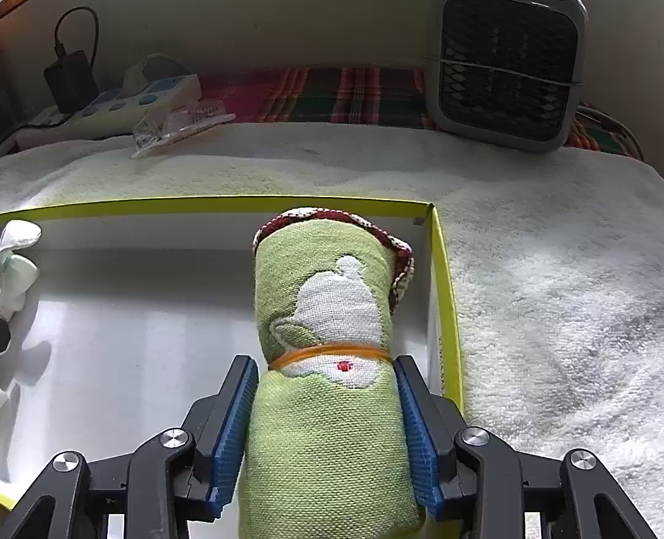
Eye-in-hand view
point (28, 168)/point (279, 43) closer to camera:
point (28, 168)
Euclidean distance point (638, 276) to point (630, 238):
31 millimetres
distance camera to point (630, 238):
174 millimetres
more distant: point (164, 372) or point (235, 131):
point (235, 131)
estimated 3D distance, point (279, 43) to point (28, 168):
302 millimetres
point (499, 200) camera depth:
200 millimetres
point (638, 276) range from camera:
156 millimetres
